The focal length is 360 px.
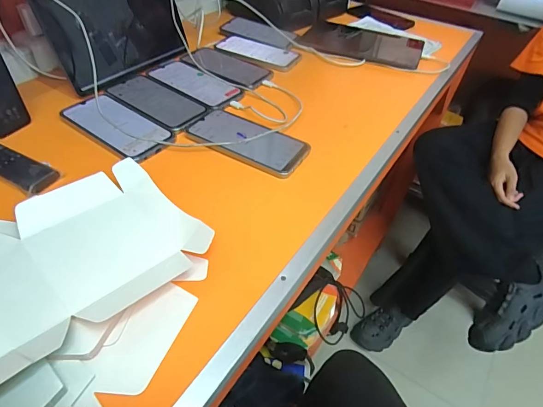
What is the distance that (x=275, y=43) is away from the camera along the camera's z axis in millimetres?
766

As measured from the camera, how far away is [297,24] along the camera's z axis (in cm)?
82.3

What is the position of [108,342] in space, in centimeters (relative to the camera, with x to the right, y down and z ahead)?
(-13.8, 11.8, 30.5)

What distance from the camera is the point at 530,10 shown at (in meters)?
1.011

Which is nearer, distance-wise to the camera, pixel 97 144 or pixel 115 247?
pixel 115 247

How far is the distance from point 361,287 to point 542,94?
79.3cm

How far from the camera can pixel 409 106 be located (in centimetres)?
60.2

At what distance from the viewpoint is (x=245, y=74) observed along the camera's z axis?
656 millimetres

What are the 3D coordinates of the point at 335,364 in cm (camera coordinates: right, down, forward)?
(12.4, 31.0, 69.2)

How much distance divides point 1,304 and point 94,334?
0.090 meters

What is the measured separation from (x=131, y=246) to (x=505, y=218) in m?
0.841

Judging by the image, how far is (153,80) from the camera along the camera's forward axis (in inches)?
24.19

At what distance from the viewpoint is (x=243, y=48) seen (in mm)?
733

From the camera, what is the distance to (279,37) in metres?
0.773

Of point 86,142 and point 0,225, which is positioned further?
point 86,142

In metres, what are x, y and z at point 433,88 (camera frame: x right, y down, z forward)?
(0.295, -0.210, 0.655)

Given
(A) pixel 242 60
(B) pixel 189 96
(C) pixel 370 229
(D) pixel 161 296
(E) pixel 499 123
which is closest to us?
(D) pixel 161 296

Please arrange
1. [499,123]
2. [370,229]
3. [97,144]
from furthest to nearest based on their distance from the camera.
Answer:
[370,229] > [499,123] > [97,144]

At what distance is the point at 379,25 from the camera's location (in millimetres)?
887

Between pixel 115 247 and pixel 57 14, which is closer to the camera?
pixel 115 247

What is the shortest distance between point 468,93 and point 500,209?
0.857 metres

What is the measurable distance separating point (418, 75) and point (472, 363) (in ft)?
3.175

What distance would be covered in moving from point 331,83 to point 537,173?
2.001ft
